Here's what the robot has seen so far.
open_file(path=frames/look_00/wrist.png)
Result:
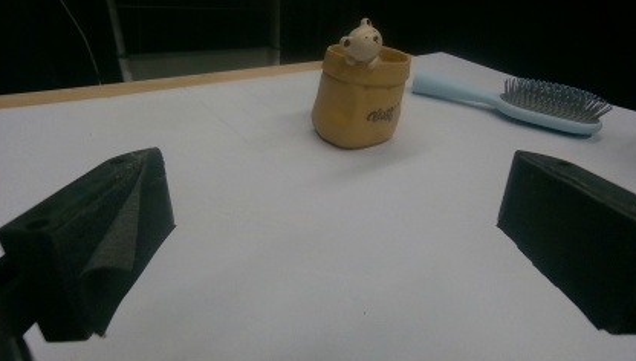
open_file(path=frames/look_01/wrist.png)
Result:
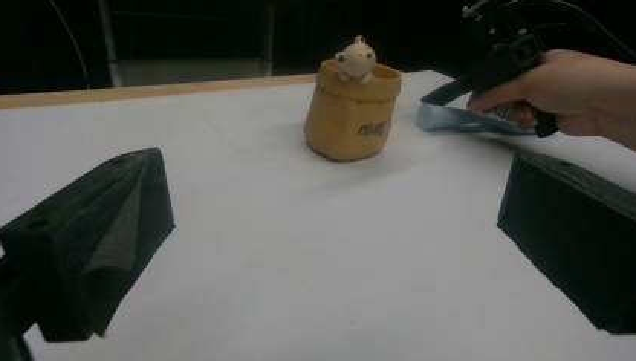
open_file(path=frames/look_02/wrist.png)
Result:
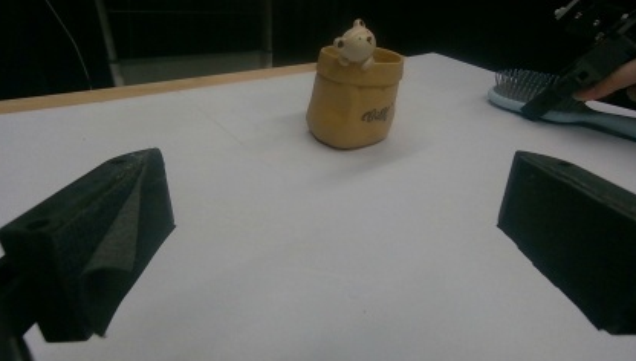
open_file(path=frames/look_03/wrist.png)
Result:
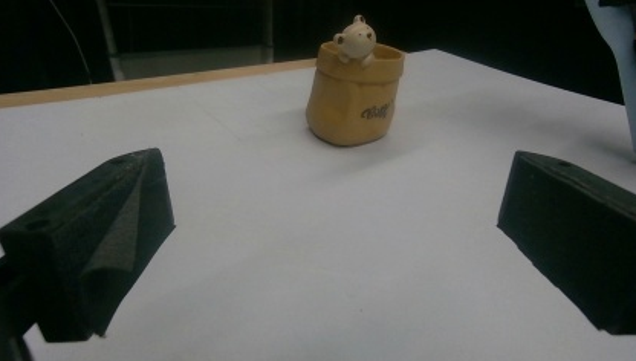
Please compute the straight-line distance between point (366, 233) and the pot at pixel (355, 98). Roughly 12.1 cm.
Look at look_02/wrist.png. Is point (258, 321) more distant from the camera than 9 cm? Yes.
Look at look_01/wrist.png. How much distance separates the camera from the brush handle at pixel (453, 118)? Roughly 41.5 cm.
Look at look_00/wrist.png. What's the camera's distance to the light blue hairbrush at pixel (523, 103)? Roughly 39.6 cm.
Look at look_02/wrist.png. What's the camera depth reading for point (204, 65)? Roughly 170.9 cm.
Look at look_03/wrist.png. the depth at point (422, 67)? Roughly 55.9 cm.
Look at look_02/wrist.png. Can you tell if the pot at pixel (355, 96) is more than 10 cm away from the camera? Yes.
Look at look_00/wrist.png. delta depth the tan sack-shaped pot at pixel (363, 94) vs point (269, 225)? Roughly 6.4 cm.
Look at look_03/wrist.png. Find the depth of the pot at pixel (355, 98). Roughly 27.7 cm.
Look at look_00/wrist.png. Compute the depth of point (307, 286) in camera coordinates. Roughly 17.4 cm.
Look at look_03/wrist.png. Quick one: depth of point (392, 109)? Roughly 30.8 cm.
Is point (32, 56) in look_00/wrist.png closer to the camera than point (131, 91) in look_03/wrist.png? No.
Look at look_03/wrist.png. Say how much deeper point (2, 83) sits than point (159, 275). Roughly 106.3 cm.
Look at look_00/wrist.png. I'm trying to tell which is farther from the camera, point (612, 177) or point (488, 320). Point (612, 177).
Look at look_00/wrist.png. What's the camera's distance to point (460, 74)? Roughly 55.9 cm.
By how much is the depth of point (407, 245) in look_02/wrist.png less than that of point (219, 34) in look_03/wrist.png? 147.1 cm.
